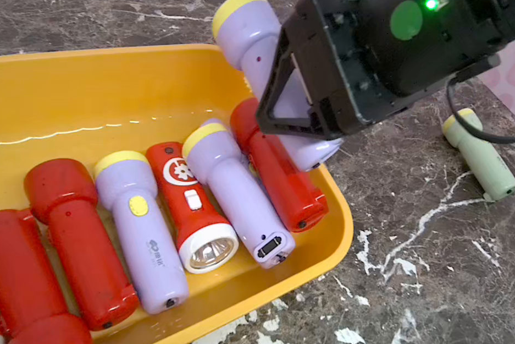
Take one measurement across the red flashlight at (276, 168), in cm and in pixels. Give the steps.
True span ≈ 12.3 cm
Opposite edges: (236, 107), (314, 224)
Span in pixels = √((314 − 236)² + (224 − 107)²) = 141 px
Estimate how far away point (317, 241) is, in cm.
31.0
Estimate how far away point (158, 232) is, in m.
0.278
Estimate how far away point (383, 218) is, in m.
0.411
